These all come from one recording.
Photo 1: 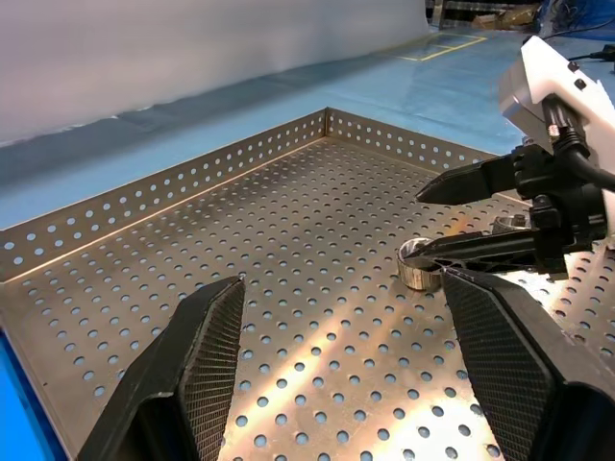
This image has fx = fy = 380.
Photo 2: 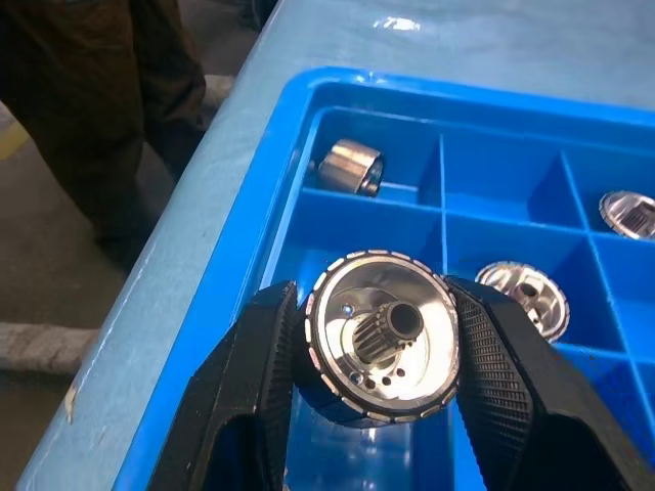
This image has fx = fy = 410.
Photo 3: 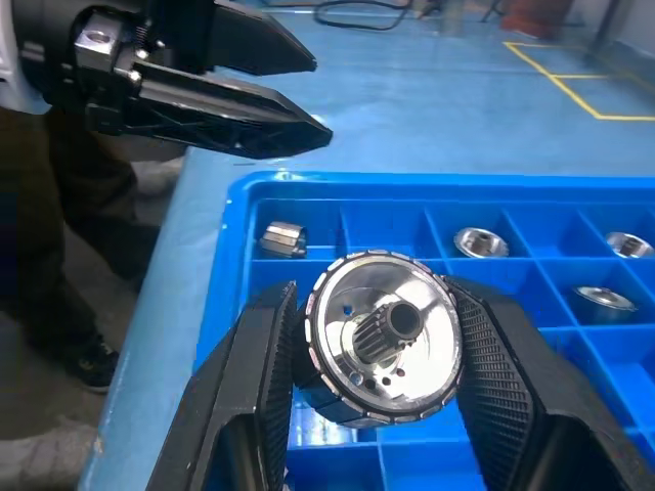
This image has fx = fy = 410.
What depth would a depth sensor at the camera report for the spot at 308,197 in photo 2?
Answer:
around 15.3 cm
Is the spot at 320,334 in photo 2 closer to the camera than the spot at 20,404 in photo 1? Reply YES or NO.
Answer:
YES
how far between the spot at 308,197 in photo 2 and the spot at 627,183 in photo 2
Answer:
around 15.2 cm
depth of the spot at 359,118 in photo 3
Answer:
around 47.0 cm
